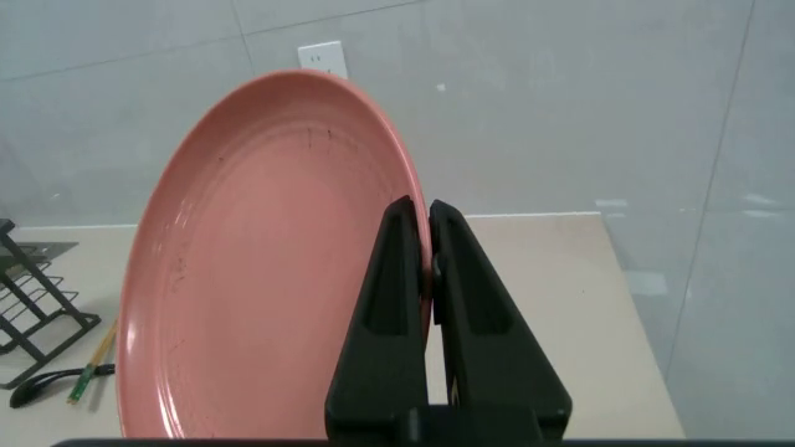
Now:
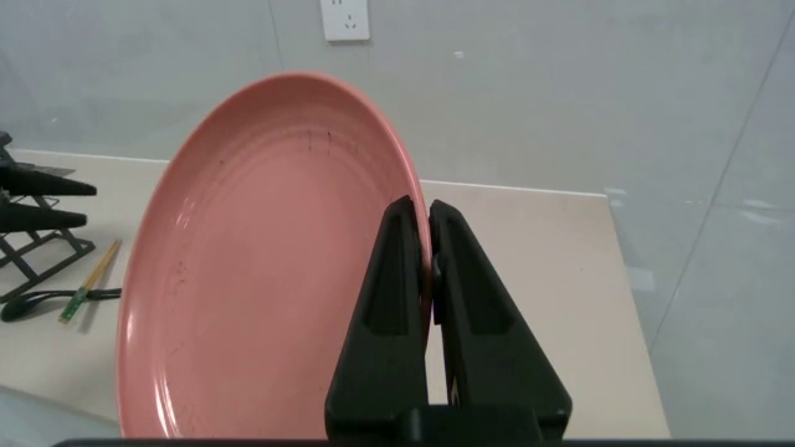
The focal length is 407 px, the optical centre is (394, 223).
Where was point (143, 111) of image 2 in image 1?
[139, 178]
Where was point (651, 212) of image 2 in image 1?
[646, 222]
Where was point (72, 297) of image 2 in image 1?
[80, 375]
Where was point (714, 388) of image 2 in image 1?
[741, 391]
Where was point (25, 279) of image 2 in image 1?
[33, 362]
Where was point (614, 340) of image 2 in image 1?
[624, 361]
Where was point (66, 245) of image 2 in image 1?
[72, 321]
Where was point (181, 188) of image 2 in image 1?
moved
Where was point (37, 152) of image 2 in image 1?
[40, 228]
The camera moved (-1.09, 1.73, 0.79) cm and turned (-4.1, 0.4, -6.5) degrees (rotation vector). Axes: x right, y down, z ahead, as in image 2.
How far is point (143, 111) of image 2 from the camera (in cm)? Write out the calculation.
Match in image 1: (139, 178)
Lens distortion: small
Corrected for the turn = (139, 178) rotated by (4.1, -0.4, 6.5) degrees = (140, 119)
Parallax in y = 119 − 111 = 8 px, too small to triangulate
Estimated depth ≈ 93.1 cm
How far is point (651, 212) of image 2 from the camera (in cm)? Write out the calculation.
Match in image 1: (646, 222)
Lens distortion: small
Corrected for the turn = (646, 222) rotated by (4.1, -0.4, 6.5) degrees = (642, 221)
Parallax in x = 642 − 651 = -9 px, too small to triangulate
Estimated depth ≈ 73.9 cm
